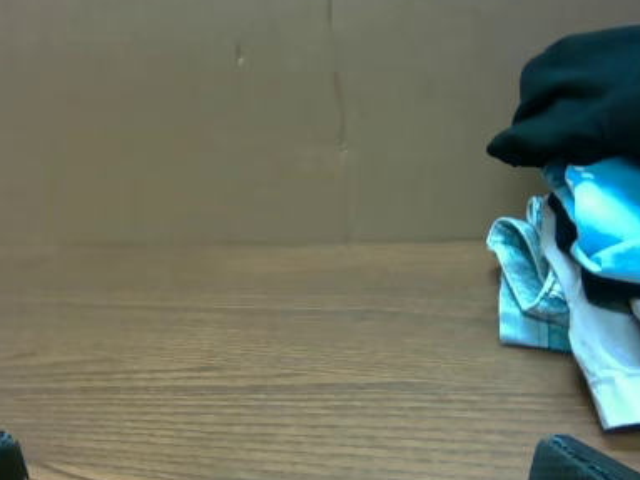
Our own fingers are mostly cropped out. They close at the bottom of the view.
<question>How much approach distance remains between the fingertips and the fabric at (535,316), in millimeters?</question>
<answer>The fabric at (535,316) is 274 millimeters ahead.</answer>
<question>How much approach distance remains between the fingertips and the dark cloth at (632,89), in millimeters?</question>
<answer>The dark cloth at (632,89) is 241 millimeters ahead.</answer>
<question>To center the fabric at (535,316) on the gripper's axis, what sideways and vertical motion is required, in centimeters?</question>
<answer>The alignment correction needed for the fabric at (535,316) in the gripper's own frame is 18.8 centimeters to the right and 12.9 centimeters down.</answer>
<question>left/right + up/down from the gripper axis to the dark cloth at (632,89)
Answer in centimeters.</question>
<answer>The gripper should go 19.6 centimeters to the right and 3.5 centimeters up.</answer>
